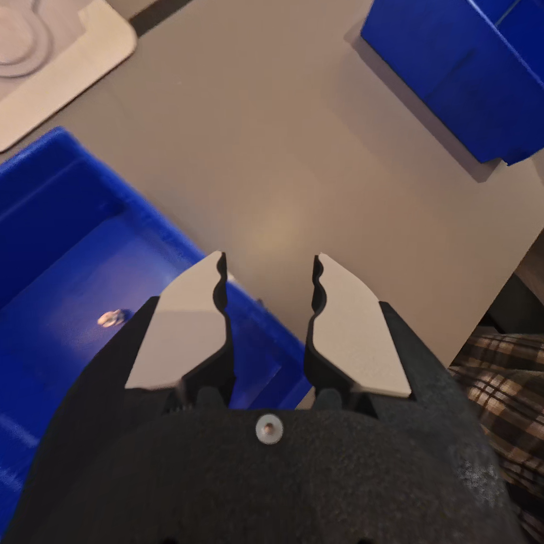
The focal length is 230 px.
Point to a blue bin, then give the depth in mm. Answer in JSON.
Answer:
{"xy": [59, 235], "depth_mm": 221}

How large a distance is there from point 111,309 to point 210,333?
0.764 ft

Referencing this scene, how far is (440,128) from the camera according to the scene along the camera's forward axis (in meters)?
0.342

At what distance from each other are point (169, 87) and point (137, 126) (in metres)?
0.062

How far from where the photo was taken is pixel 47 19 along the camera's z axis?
0.837 feet

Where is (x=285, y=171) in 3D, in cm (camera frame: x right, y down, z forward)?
(1.7, -13.0, 29.5)

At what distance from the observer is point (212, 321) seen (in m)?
0.080

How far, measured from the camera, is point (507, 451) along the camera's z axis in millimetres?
267

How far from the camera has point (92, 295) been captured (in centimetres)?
24.6

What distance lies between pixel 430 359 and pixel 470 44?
379 millimetres

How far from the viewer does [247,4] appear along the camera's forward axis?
0.303 meters

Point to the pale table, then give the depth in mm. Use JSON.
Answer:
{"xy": [265, 147], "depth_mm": 293}

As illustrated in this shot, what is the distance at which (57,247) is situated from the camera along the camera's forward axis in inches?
9.10

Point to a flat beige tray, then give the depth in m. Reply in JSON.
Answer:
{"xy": [67, 67], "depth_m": 0.255}

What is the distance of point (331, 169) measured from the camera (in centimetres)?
30.7

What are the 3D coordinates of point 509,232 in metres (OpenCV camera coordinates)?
(0.363, -0.061, 0.349)

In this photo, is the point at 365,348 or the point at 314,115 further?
the point at 314,115

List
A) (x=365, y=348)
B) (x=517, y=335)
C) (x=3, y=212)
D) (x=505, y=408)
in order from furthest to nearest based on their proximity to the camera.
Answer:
(x=517, y=335) > (x=505, y=408) > (x=3, y=212) > (x=365, y=348)

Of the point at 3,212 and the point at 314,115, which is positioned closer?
the point at 3,212

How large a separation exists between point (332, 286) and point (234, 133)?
10.68 inches
